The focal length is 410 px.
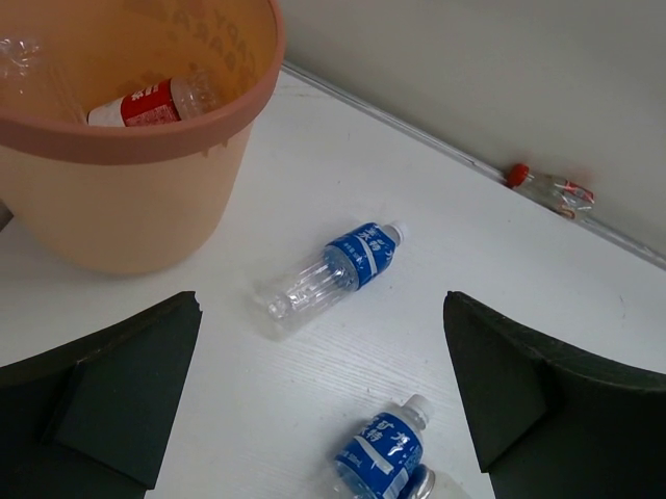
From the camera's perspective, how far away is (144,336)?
0.356 feet

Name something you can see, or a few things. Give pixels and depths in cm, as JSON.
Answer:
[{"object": "red-labelled bottle", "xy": [156, 101], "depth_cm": 36.1}, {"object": "bin", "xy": [135, 156], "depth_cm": 23.0}, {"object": "table", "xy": [323, 359], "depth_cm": 45.9}]

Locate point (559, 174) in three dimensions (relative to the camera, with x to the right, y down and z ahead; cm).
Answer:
(40.4, -14.7, 73.0)

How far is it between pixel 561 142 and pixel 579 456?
733 mm

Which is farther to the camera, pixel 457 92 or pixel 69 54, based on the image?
pixel 457 92

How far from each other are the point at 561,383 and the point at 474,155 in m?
0.737

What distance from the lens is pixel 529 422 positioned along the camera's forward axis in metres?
0.084

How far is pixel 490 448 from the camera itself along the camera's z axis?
0.346ft

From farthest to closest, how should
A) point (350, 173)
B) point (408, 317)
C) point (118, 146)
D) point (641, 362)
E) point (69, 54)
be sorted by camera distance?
point (641, 362) → point (350, 173) → point (408, 317) → point (69, 54) → point (118, 146)

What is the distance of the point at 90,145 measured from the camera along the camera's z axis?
0.214m

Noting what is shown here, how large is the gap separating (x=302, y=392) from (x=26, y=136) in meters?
0.333

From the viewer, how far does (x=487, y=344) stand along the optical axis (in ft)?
0.348

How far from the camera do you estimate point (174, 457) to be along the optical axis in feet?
1.217

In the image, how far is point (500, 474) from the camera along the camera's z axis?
0.100m

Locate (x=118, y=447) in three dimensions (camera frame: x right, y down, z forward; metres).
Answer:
(-0.052, 0.046, 0.096)

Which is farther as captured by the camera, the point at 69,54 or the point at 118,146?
the point at 69,54

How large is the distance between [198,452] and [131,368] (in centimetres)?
32.7

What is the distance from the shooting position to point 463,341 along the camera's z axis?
0.127 m
